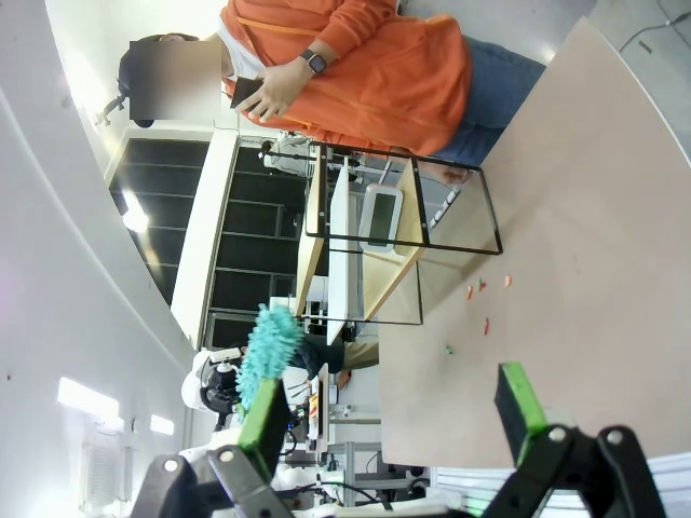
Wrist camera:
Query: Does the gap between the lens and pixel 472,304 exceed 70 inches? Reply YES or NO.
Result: NO.
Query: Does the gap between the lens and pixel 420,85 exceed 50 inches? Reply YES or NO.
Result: NO.
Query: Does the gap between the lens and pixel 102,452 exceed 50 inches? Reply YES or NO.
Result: YES.
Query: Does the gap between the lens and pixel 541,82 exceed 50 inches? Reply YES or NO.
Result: NO.
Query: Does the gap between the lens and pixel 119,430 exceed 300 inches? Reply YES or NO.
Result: NO.
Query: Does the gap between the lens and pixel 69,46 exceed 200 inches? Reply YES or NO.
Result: NO.
